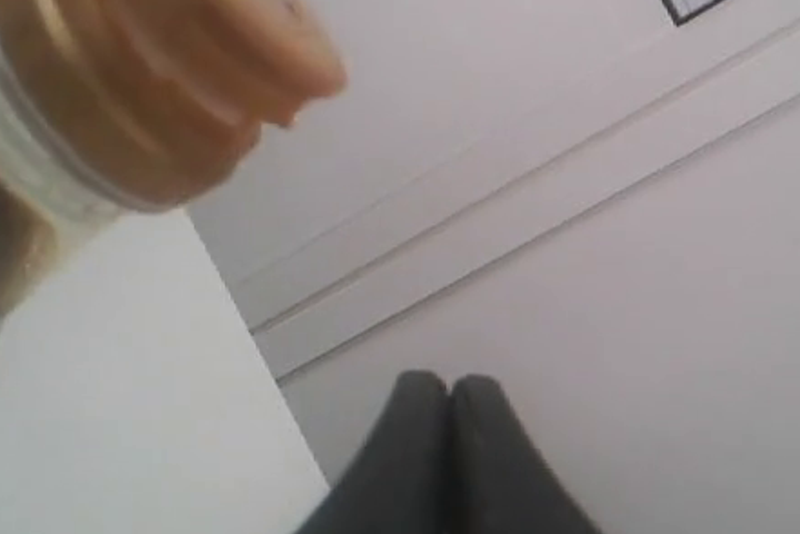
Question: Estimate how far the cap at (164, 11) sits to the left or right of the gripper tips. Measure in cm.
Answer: Left: 3.4 centimeters.

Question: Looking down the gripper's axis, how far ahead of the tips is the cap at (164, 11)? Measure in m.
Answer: 0.009 meters.

